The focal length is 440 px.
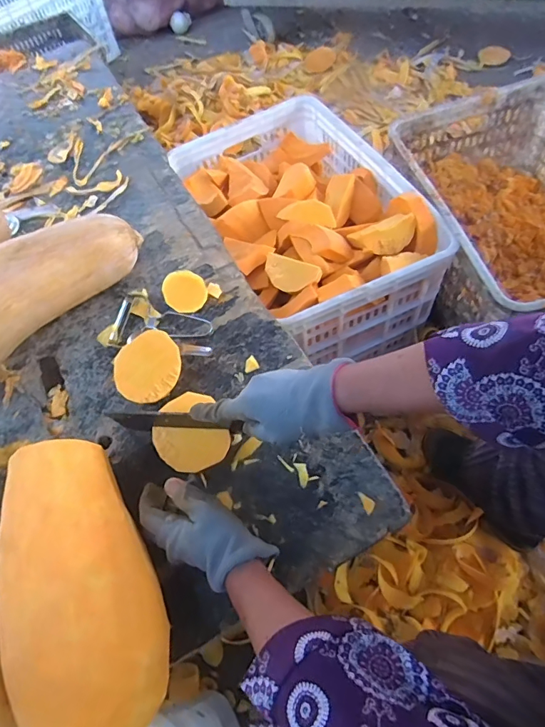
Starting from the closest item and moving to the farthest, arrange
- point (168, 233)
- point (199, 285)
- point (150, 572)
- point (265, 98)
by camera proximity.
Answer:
point (150, 572)
point (199, 285)
point (168, 233)
point (265, 98)

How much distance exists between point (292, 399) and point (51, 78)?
1.070 m

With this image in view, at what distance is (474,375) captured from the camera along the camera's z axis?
13.00 inches

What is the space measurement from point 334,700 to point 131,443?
366mm

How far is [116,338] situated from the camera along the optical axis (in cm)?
63.5

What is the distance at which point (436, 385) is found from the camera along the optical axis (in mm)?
345

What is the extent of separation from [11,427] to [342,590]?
1.817ft

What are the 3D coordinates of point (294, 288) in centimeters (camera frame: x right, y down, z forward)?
(3.5, -11.7, 69.6)

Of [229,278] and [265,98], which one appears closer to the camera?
[229,278]

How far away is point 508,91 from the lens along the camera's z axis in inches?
32.19

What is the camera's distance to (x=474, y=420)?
348mm

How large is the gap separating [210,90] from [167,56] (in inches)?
20.30

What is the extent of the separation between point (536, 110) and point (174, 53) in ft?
4.245

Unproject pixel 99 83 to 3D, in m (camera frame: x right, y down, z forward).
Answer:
(-0.394, -0.636, 1.007)

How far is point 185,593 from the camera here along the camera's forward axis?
45.5cm

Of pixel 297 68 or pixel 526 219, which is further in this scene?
pixel 297 68

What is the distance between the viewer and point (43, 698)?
0.325 meters

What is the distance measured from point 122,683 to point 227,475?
22.7cm

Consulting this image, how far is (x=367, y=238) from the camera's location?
714 millimetres

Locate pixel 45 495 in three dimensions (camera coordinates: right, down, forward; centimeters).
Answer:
(-21.3, 12.4, 41.4)

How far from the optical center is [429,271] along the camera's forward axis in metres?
0.699

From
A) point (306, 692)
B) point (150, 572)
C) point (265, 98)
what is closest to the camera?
point (306, 692)

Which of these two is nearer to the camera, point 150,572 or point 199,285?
point 150,572
